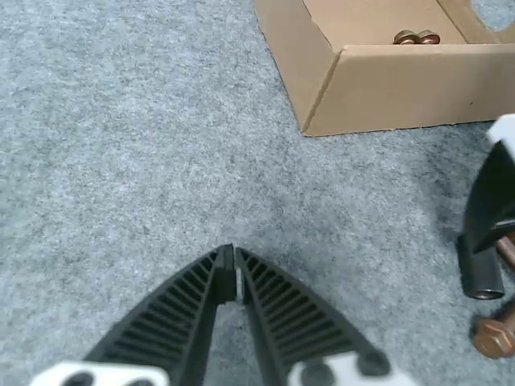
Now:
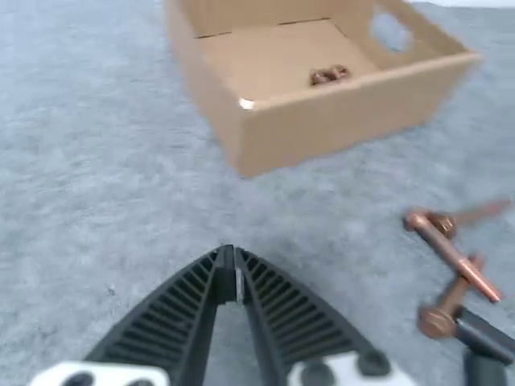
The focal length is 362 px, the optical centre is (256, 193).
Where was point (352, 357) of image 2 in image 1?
on the gripper
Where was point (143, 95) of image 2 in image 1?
[208, 20]
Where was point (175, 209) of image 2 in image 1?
[227, 154]
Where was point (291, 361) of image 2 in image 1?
on the gripper
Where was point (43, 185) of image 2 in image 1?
[86, 96]
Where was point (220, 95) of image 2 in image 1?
[305, 33]
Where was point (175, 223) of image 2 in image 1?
[225, 170]
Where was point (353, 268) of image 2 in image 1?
[411, 262]
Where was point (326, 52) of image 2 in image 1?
[415, 16]
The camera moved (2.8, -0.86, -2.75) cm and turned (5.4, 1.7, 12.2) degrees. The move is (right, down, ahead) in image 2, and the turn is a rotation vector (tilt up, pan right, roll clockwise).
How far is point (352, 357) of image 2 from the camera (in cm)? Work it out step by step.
In image 1: it moves with the camera, so can't triangulate
Depth ≈ 7.8 cm
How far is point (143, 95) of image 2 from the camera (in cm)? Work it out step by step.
In image 1: (208, 20)
Lens distortion: small
Without the rotation = (208, 20) rotated by (-5.4, -1.7, -12.2) degrees = (168, 74)
Parallax in x = 168 − 143 = 25 px
Pixels from centre = 168 − 256 = -88 px
Depth = (focal length × move right − pixels from centre × move ahead) ÷ parallax = (362 × 2.8 − (-88) × (-2.75)) ÷ 25 = (1013.6 − 242) ÷ 25 = 771.6 ÷ 25 = 30.9 cm
